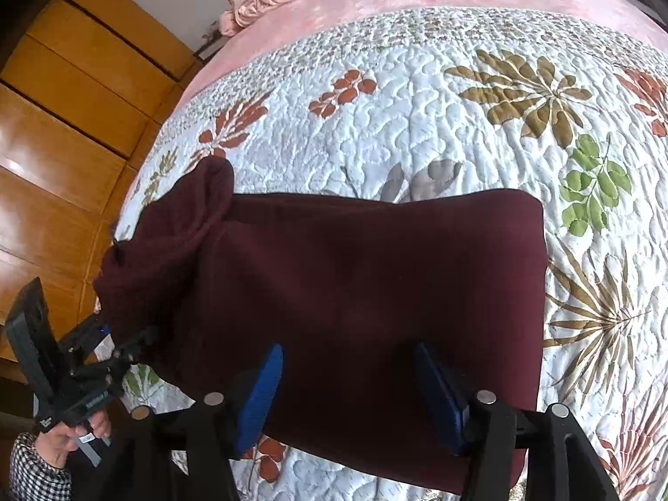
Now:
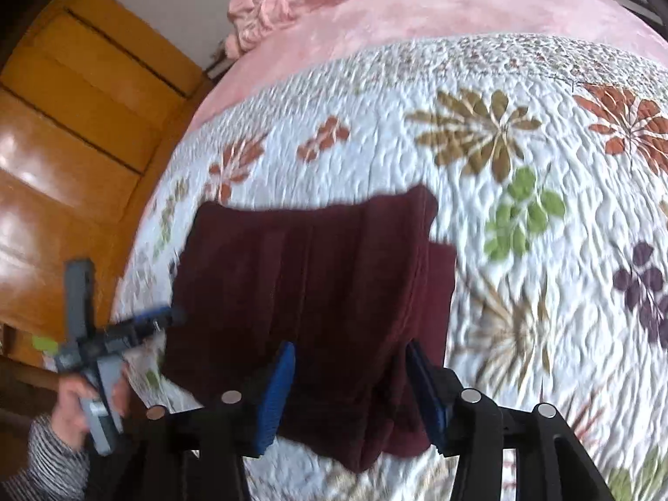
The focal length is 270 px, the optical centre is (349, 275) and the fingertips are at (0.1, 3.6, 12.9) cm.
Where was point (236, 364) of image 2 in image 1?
[239, 361]
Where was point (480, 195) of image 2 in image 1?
[546, 158]
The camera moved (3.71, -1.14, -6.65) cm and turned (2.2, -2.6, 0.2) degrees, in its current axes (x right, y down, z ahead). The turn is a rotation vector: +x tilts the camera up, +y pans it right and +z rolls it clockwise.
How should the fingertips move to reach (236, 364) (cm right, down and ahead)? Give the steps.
Same point in image 1: (239, 361)
Lens distortion: significant, but it mostly cancels in the depth
Without the rotation = (239, 361) rotated by (-2.2, 2.6, -0.2) degrees = (252, 371)
Disparity in x = 252 - 236 = 16 px
Pixels from centre = 252 - 349 = -97 px
Depth = (focal length · move right - pixels from centre · move ahead) / disparity = (270 · 3.71 - (-97) · (-6.65)) / 16 = (1001.7 - 645.05) / 16 = 356.65 / 16 = 22.3 cm
Right of the camera ≈ -10.3 cm
Down from the camera ≈ 8.2 cm
Offset = (right, down, depth) - fingertips = (-10.3, 8.2, 22.3) - (0.1, 3.6, 12.9) = (-10.4, 4.6, 9.4) cm
Would the fingertips close on that exact spot? no
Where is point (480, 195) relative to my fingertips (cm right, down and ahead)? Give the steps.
Same point in image 1: (546, 158)
Lens distortion: too large to triangulate
Depth by eye ≈ 20.5 cm
Right of the camera ≈ 11.2 cm
Down from the camera ≈ -6.9 cm
Offset = (right, down, depth) - fingertips = (11.2, -6.9, 20.5) - (0.1, 3.6, 12.9) = (11.1, -10.5, 7.6) cm
Would the fingertips close on that exact spot? no
